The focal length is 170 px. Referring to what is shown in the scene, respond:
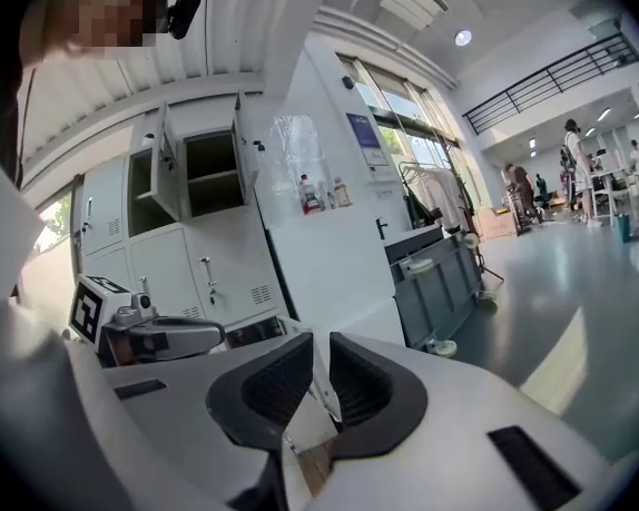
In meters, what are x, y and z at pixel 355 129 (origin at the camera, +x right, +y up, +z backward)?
(0.361, 1.288, -1.447)

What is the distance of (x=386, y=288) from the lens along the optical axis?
79.3cm

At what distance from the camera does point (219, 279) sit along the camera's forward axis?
60.4 centimetres

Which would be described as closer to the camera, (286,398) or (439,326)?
(286,398)

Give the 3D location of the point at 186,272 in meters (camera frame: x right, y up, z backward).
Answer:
(-0.520, -0.069, -0.565)

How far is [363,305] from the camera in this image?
2.424ft

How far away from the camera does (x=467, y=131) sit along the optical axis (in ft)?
9.596

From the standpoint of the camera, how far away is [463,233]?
1.209m

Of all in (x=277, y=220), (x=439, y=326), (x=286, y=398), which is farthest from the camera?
(x=439, y=326)

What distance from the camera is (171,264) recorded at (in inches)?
21.47

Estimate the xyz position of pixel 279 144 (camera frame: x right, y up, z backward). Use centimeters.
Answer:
(-22.2, 60.9, -80.9)

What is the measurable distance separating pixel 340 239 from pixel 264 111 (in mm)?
1359

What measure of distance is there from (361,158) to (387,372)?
1704 mm

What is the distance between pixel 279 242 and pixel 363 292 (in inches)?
16.93

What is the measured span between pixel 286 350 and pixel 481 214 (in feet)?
13.971

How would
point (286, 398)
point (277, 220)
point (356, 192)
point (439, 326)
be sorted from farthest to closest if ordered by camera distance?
point (356, 192) > point (439, 326) > point (277, 220) > point (286, 398)

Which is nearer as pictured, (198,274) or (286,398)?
(286,398)

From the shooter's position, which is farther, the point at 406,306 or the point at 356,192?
the point at 356,192

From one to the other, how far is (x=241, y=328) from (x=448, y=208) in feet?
7.548

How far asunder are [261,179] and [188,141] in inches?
16.50

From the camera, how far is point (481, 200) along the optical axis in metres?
2.986

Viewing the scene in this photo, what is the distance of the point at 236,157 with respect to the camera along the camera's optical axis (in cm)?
65.3

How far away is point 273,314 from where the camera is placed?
0.665 m
